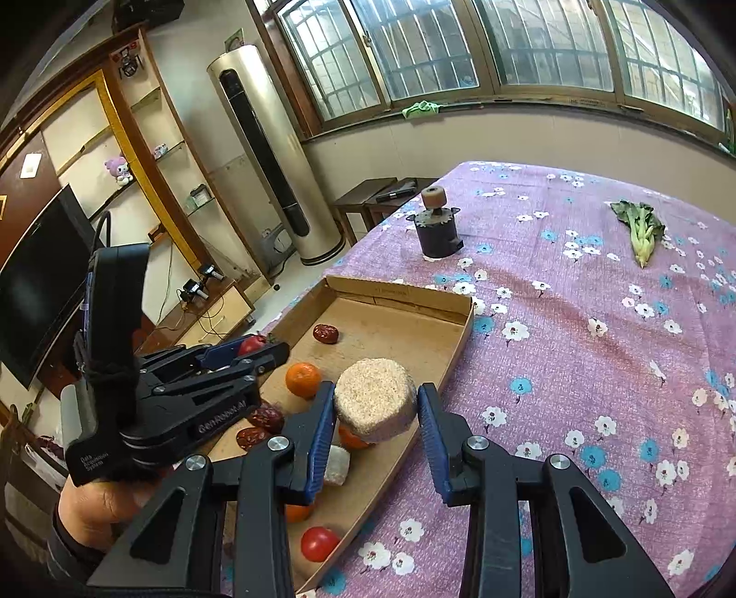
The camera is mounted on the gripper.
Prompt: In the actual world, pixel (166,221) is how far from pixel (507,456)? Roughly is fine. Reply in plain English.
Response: As the crow flies, pixel (166,221) to pixel (507,456) is 2072 mm.

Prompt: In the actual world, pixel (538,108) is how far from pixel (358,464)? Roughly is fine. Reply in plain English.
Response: As the crow flies, pixel (538,108) to pixel (358,464) is 1340 mm.

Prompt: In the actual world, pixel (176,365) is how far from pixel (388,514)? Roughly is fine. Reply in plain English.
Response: As the crow flies, pixel (176,365) to pixel (388,514) is 197 mm.

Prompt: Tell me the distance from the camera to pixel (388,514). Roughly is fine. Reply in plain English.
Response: The camera's distance to pixel (388,514) comes out to 181 mm.

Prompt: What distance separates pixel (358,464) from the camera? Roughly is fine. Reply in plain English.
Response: Along the camera's viewing axis, pixel (358,464) is 218 mm out.

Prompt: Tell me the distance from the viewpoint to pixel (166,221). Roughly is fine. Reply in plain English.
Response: In camera coordinates, pixel (166,221) has a depth of 1421 mm.

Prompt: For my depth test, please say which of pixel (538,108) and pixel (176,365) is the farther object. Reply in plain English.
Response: Between pixel (538,108) and pixel (176,365), the one lying at greater depth is pixel (538,108).

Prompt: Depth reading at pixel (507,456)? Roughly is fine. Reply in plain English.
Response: The estimated depth of pixel (507,456) from the camera is 67 mm.

